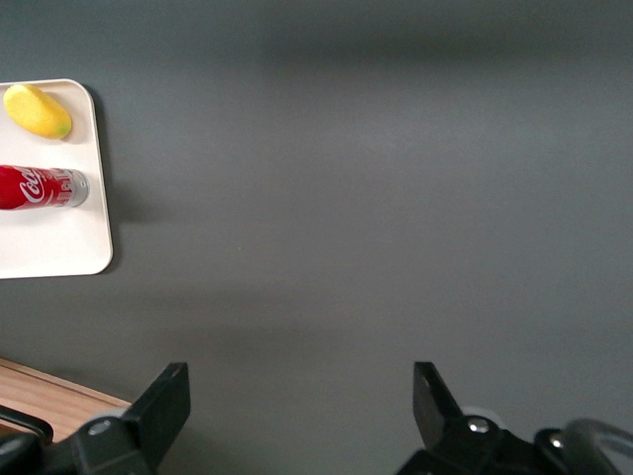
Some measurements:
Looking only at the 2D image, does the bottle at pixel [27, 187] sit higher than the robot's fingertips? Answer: yes
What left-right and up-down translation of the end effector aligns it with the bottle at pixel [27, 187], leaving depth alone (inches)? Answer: left: 12.5 inches and up: 2.9 inches
